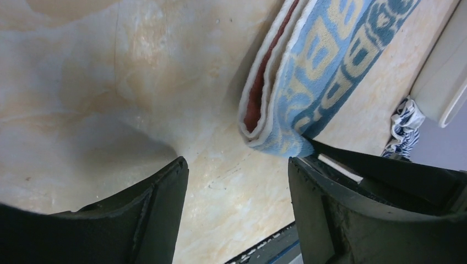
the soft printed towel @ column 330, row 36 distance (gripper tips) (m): 0.115
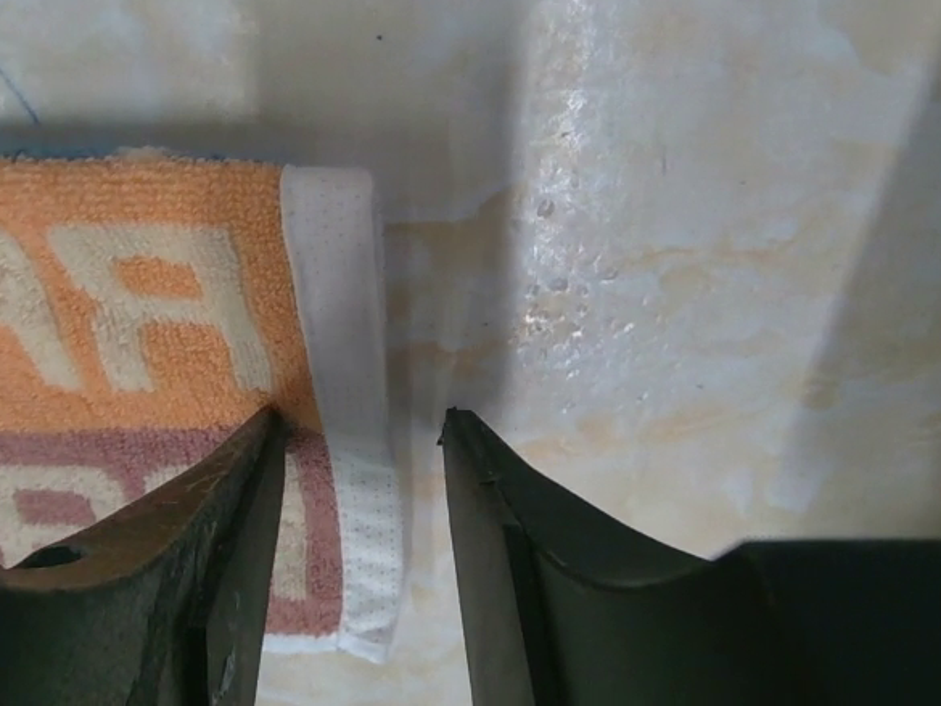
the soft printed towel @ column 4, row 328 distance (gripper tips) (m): 0.074
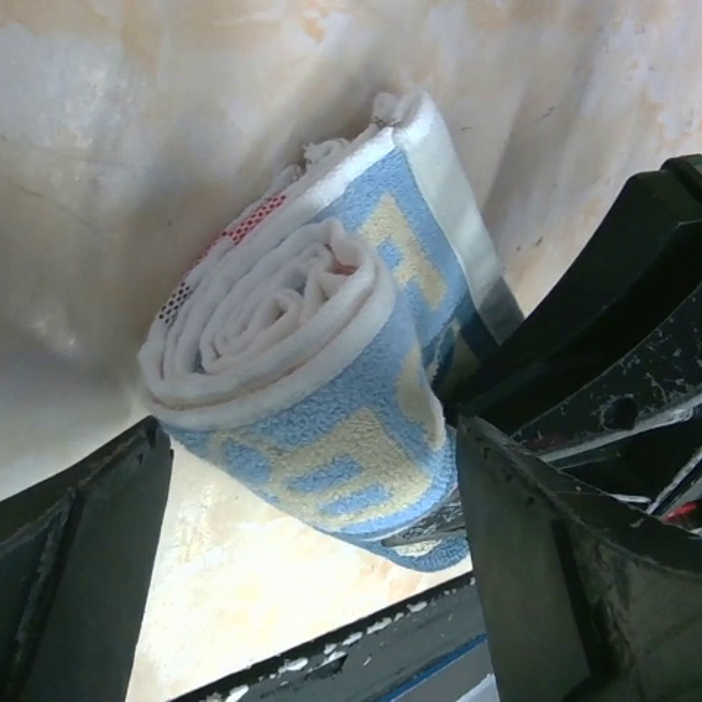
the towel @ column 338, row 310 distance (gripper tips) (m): 0.036
